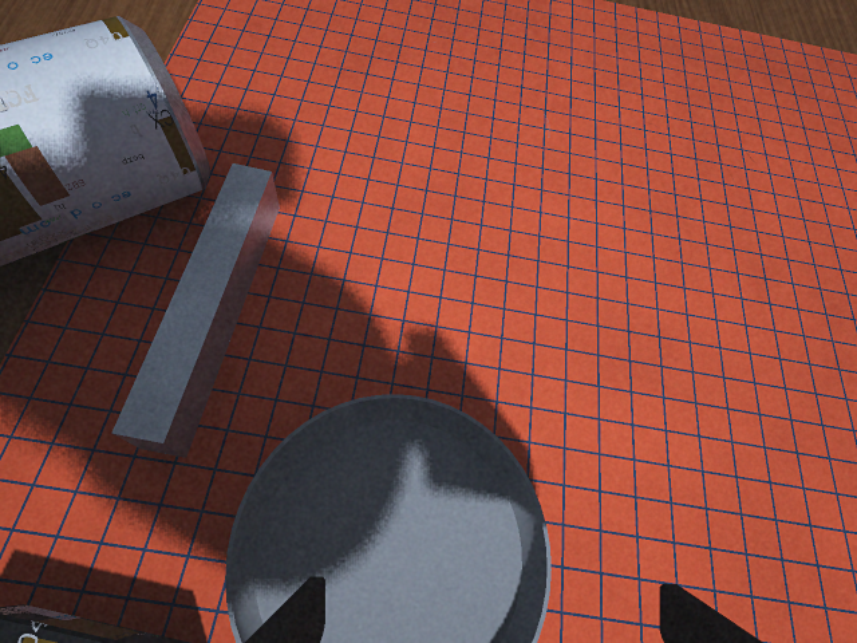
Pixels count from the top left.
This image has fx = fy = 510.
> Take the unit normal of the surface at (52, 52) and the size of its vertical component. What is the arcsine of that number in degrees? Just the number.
89
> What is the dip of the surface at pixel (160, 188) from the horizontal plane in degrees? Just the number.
82
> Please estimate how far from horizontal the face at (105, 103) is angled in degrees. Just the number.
37
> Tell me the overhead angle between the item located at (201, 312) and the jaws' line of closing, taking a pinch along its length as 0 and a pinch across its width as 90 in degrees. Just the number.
81
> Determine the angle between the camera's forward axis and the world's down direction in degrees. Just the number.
26
